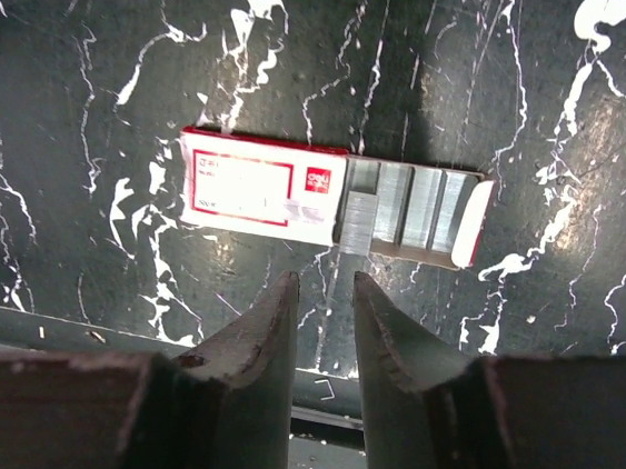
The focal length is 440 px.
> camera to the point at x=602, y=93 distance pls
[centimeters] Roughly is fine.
16 cm.
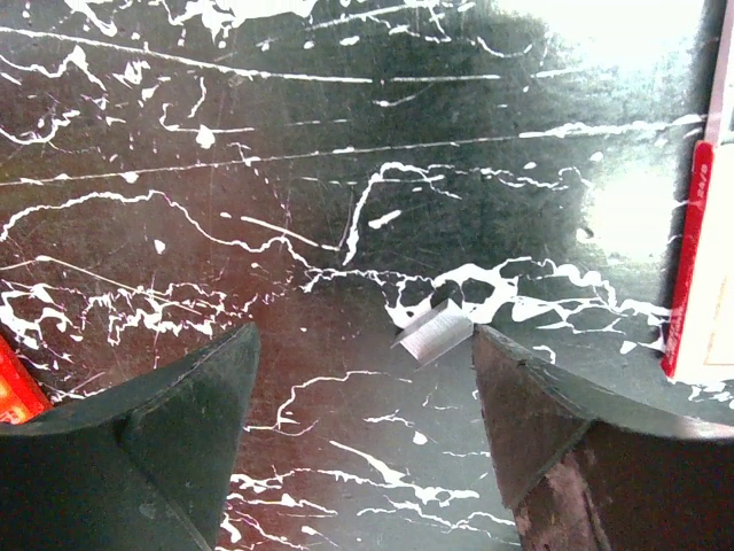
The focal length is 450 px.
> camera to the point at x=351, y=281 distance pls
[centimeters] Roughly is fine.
16 cm.
